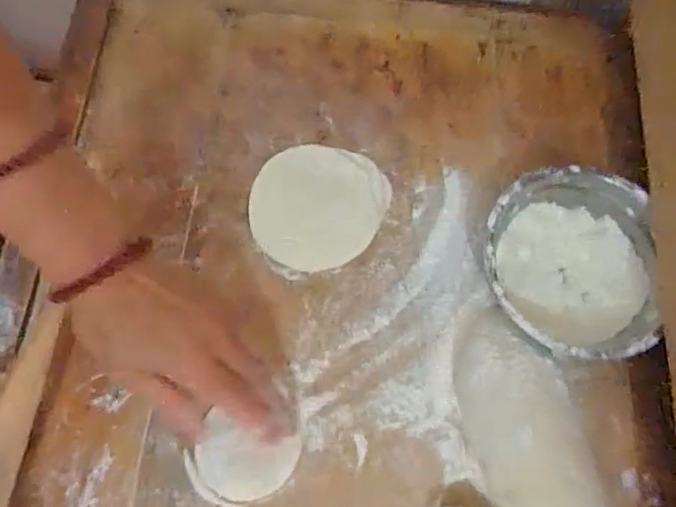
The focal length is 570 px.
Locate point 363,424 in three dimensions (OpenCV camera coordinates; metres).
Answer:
(0.019, 0.127, 0.420)

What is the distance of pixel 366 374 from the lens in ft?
1.413

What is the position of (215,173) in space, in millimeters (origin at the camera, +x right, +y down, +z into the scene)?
(-104, -68, 485)

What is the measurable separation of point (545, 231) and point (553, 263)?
0.091 feet

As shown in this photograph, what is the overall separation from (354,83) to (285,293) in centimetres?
20.9

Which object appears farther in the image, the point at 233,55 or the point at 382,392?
the point at 233,55

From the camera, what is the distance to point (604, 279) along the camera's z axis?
17.76 inches

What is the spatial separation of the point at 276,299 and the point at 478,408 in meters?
0.174

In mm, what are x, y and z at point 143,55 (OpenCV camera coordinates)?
(-182, -185, 531)

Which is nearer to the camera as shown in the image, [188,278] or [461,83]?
[188,278]

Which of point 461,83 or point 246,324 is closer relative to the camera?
point 246,324

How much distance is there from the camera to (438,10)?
1.787ft

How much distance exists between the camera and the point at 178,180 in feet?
1.580

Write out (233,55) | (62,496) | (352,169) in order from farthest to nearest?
(233,55), (352,169), (62,496)

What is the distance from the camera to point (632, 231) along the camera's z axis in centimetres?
45.1

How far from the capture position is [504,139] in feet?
1.684

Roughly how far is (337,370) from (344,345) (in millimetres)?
19

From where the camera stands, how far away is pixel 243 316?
44.2 cm

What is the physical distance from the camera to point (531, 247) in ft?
1.540

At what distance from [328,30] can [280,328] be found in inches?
11.22

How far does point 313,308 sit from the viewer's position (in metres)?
0.447

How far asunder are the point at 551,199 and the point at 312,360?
9.19 inches

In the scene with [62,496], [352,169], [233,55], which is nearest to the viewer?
[62,496]
